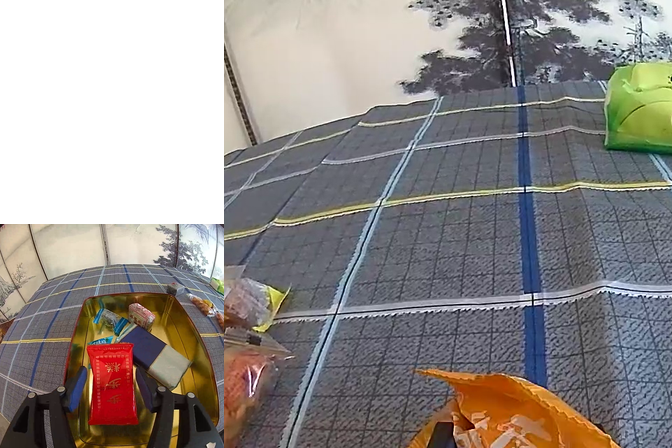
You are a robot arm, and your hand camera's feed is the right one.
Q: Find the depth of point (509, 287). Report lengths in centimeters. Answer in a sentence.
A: Point (509, 287) sits 20.9cm from the camera.
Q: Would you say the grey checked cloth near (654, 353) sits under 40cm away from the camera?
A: yes
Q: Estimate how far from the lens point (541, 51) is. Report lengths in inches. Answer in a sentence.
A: Point (541, 51) has a depth from the camera of 25.3in.
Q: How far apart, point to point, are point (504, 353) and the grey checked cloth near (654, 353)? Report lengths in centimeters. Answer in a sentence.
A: The segment joining point (504, 353) and the grey checked cloth near (654, 353) has a length of 6.4cm.
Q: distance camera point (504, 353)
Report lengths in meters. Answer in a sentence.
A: The distance from the camera to point (504, 353) is 0.173m.
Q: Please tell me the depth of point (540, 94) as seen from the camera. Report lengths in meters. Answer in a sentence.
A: The z-distance from the camera to point (540, 94) is 0.495m.
